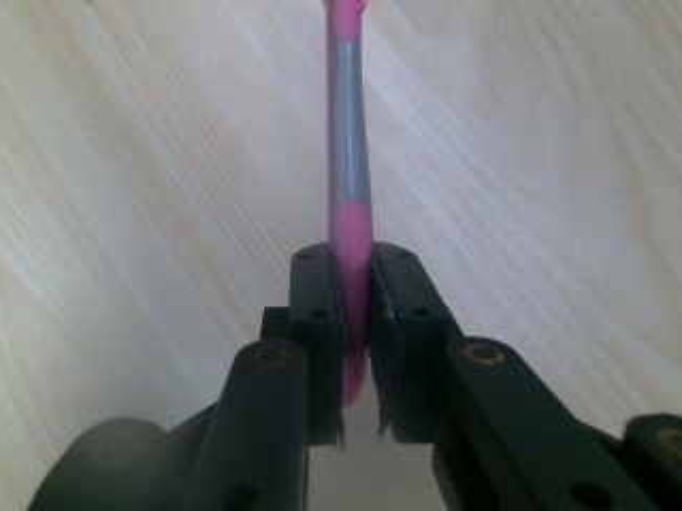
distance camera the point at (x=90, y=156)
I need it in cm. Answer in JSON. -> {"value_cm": 15.0}
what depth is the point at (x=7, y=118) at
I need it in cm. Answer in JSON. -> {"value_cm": 15.1}
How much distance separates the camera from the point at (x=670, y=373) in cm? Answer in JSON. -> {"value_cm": 14.3}
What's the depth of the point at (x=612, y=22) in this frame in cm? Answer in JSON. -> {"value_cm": 14.3}
